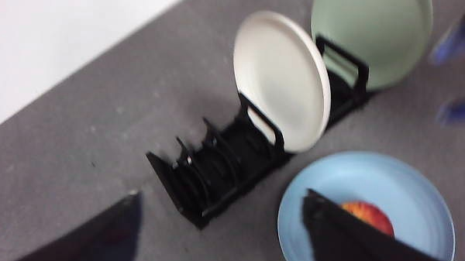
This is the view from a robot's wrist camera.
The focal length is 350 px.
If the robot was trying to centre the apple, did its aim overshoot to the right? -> no
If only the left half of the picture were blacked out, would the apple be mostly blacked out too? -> no
